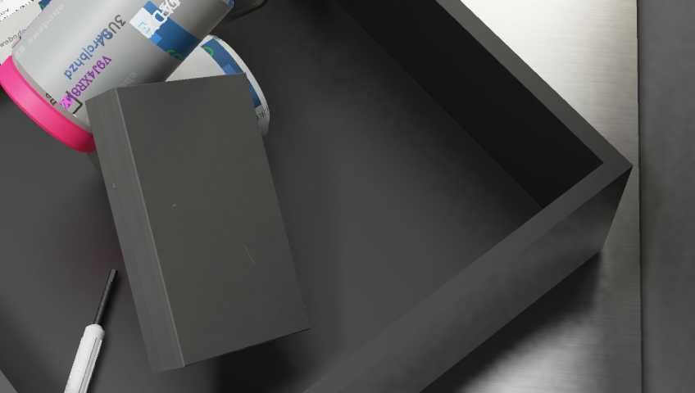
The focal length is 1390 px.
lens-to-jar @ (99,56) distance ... 85.9 centimetres
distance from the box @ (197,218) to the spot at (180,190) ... 2.0 centimetres
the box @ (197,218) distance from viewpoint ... 86.4 centimetres
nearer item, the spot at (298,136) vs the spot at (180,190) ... the spot at (180,190)
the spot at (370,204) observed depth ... 100.5 centimetres
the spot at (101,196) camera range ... 100.8 centimetres
